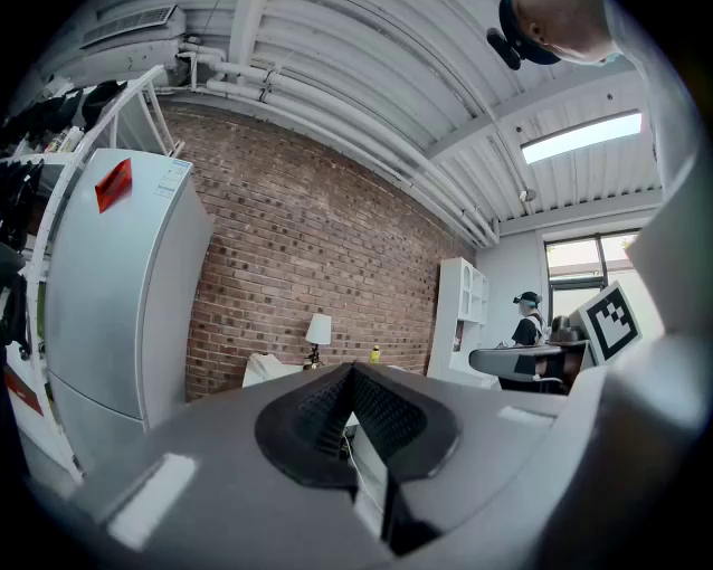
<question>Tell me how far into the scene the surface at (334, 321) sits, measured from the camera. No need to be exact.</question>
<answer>123 cm.</answer>
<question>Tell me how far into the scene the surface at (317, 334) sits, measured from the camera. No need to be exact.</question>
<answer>97 cm.</answer>
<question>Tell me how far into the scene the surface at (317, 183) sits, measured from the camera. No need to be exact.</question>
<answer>120 cm.</answer>
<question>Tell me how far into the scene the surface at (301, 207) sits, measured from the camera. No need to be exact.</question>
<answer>113 cm.</answer>
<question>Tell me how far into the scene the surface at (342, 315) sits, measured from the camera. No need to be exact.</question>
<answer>126 cm.</answer>
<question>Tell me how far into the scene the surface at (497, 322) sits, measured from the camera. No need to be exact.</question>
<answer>211 cm.</answer>
